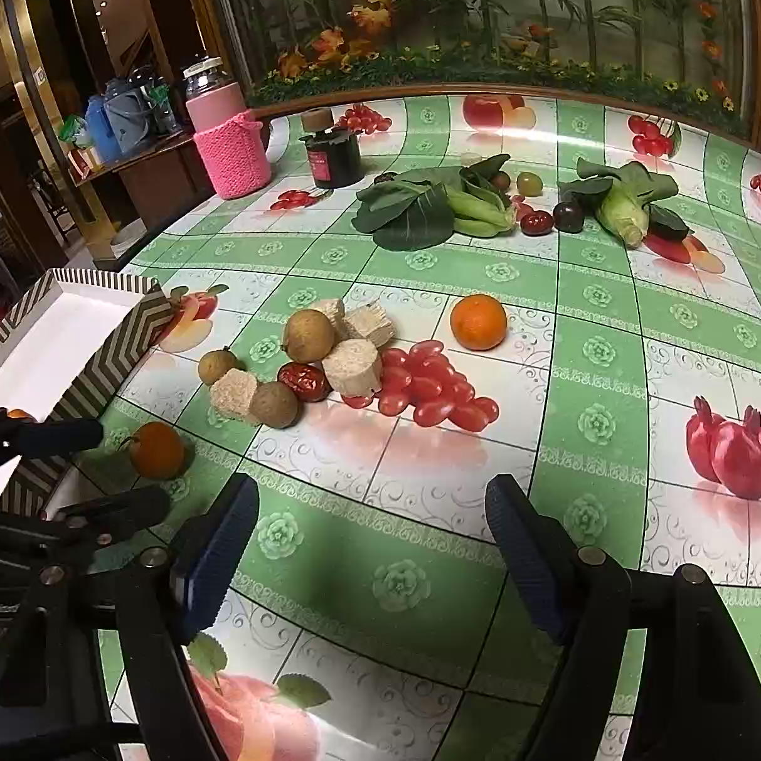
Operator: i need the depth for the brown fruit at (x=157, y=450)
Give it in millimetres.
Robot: 171 millimetres
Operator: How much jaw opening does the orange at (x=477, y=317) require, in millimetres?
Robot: 30 millimetres
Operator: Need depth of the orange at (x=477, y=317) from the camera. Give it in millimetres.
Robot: 192 millimetres
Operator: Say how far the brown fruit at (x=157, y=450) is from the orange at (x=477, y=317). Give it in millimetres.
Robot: 177 millimetres
